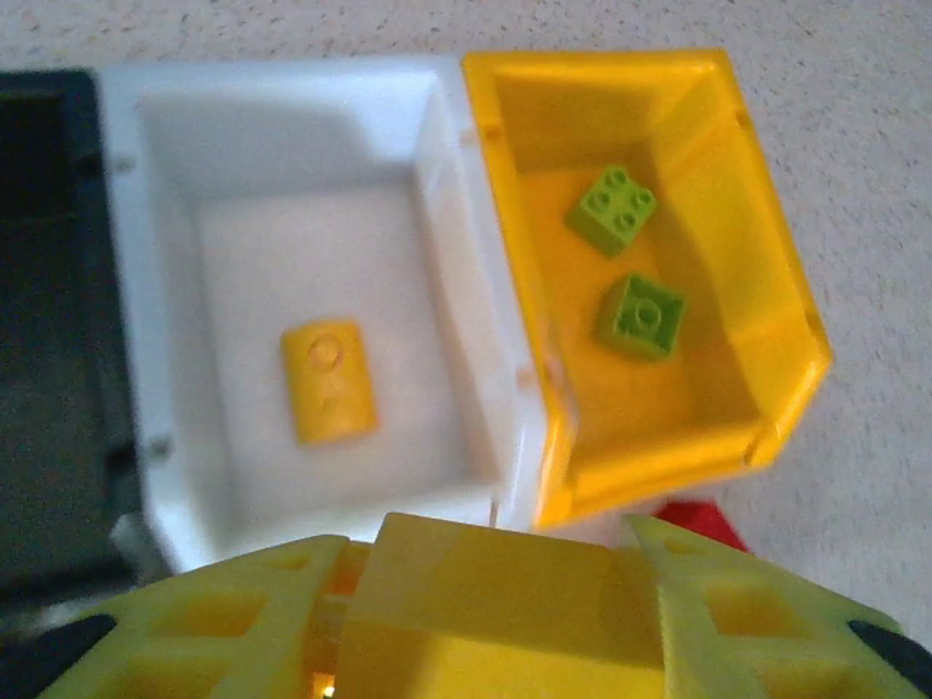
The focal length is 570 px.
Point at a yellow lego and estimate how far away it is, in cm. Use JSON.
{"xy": [325, 356], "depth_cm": 22.2}
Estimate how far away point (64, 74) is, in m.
0.18
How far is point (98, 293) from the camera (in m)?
0.16
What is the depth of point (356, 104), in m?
0.21
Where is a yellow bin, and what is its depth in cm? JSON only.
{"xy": [762, 370], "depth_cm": 23.9}
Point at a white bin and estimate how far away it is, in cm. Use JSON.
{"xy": [286, 195], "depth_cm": 26.1}
